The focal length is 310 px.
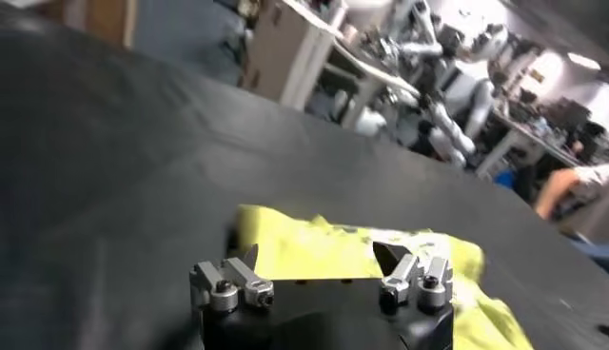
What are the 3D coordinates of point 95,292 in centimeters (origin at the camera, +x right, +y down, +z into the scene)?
(-14.2, 7.9, 20.9)

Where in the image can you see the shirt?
(324, 249)

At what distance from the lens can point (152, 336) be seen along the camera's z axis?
0.21 metres

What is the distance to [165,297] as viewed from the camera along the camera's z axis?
23.2 cm

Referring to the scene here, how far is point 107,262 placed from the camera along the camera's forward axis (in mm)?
231

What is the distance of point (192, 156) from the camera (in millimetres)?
392

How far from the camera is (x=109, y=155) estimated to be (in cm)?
32.3

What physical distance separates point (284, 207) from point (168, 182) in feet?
0.45

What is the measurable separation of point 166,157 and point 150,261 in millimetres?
151

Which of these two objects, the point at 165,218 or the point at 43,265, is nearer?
the point at 43,265

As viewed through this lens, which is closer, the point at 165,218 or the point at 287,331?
the point at 287,331

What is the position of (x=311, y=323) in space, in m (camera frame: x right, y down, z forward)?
(0.003, 0.067, 0.141)

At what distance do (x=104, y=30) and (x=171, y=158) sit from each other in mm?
866

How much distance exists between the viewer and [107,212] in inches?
10.45

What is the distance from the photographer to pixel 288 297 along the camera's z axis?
0.16m

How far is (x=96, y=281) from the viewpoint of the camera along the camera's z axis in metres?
0.21
